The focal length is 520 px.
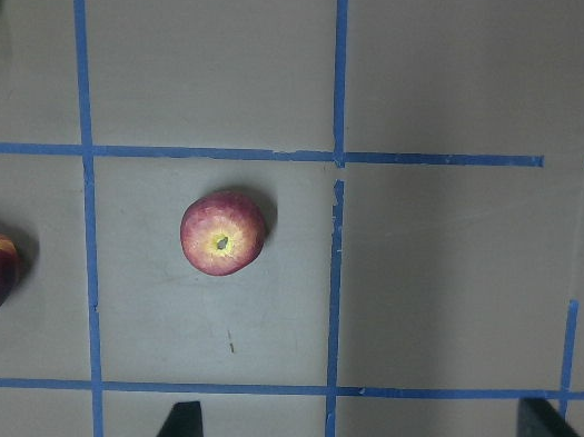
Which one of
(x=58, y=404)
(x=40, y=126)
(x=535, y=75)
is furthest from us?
(x=58, y=404)

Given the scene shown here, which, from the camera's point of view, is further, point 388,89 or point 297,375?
point 297,375

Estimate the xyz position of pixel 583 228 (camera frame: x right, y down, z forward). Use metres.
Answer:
(0.285, 0.010, 0.491)

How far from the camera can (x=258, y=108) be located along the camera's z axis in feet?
1.608

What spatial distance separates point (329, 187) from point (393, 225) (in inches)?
2.85

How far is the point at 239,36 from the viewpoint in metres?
0.481

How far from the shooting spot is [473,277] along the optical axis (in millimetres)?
504

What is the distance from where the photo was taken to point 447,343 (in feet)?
1.690

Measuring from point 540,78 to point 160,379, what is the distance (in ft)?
1.560

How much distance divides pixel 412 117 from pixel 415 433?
1.063 ft

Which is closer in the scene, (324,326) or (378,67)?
(378,67)

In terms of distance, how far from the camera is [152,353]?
1.744 ft

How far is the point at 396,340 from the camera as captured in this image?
0.518 metres

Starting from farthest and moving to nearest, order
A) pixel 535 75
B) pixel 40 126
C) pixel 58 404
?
pixel 58 404
pixel 40 126
pixel 535 75

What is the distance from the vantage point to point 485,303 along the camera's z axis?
1.663ft

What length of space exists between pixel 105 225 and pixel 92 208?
0.78 inches

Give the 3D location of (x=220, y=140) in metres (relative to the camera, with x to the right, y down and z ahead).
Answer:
(-0.068, -0.074, 0.497)

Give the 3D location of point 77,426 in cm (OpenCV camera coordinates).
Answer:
(-22.4, 21.8, 54.7)

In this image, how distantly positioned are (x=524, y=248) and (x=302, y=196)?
0.737ft

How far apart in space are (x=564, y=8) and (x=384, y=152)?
209 mm

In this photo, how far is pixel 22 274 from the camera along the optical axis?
0.526m

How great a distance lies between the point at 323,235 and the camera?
0.506 metres

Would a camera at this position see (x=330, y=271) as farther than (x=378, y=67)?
Yes
